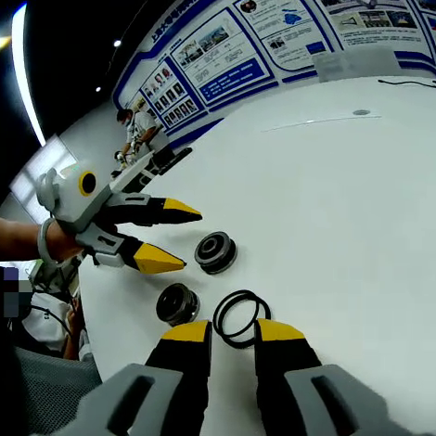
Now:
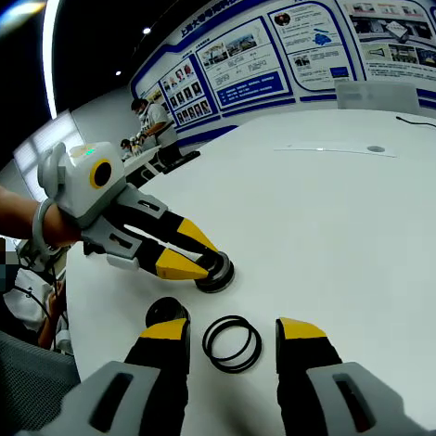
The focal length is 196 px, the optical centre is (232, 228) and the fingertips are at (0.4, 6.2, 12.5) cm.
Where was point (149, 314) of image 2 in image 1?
[159, 304]
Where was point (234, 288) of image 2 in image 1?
[239, 264]
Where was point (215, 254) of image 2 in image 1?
[215, 235]
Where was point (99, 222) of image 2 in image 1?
[90, 227]
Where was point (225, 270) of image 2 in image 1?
[226, 248]
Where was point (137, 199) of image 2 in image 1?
[124, 198]
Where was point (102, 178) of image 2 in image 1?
[89, 187]
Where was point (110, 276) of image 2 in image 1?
[119, 279]
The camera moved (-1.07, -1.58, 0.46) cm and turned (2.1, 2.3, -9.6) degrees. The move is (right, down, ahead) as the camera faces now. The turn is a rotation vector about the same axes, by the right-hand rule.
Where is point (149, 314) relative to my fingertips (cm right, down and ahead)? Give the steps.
Match in image 1: (159, 304)
Lens distortion: too large to triangulate
Estimated depth ≈ 16.2 cm
Right of the camera ≈ -7.9 cm
Down from the camera ≈ 8.3 cm
Offset = (right, down, depth) - fingertips = (-7.9, 8.3, 16.2) - (0.4, 6.2, 12.5) = (-8.3, 2.1, 3.7) cm
Would the fingertips close on that exact spot? no
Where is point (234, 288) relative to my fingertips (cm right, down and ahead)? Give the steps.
Match in image 1: (239, 264)
Lens distortion: small
With the camera's turn undone = (239, 264) rotated by (-2.1, -2.3, 9.6) degrees = (224, 271)
Disparity in y = 271 - 288 = -17 px
Pixels from centre = 271 - 228 = 43 px
Depth = (focal length × move down - pixels from centre × move ahead) / disparity = (196 × (-1.58) - 43 × 0.46) / (-17) = (-309.68 - 19.78) / (-17) = -329.46 / (-17) = 19.4 cm
Right of the camera ≈ 0.1 cm
Down from the camera ≈ 6.1 cm
Offset = (right, down, depth) - fingertips = (0.1, 6.1, 19.4) - (0.4, 6.2, 12.5) = (-0.3, -0.1, 6.9) cm
Would the fingertips close on that exact spot? no
